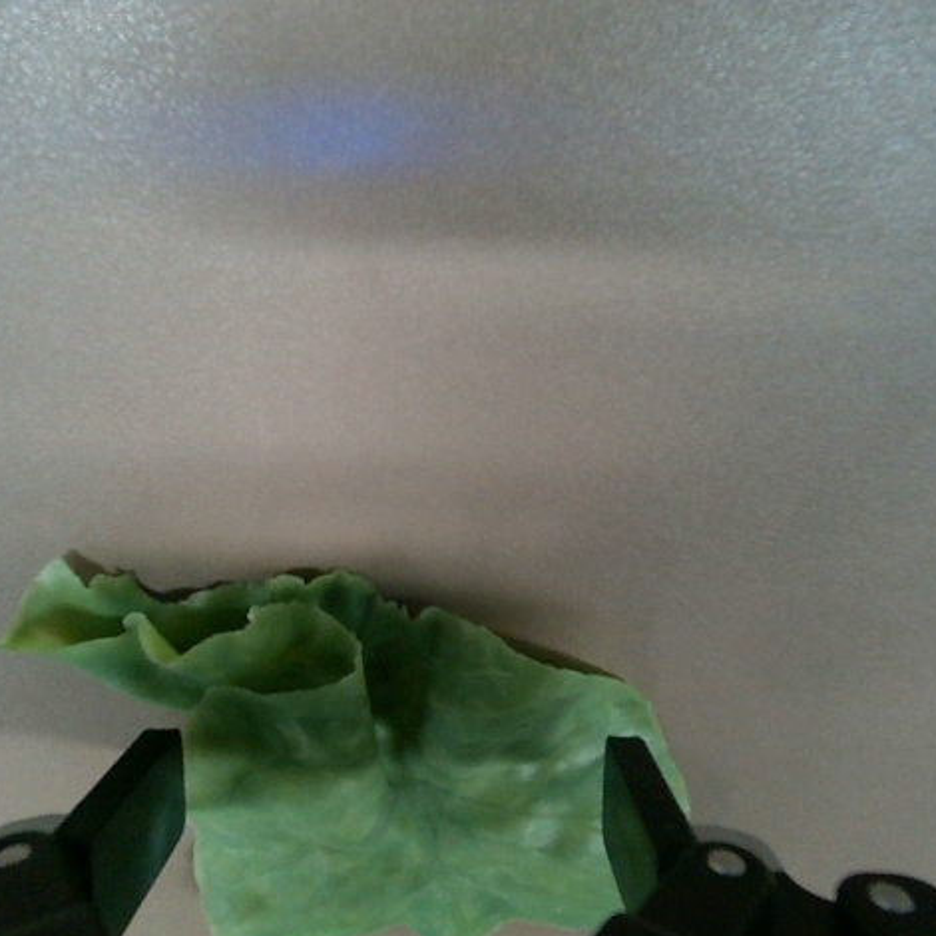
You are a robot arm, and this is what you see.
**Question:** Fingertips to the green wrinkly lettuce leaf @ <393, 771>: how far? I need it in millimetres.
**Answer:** 13 mm.

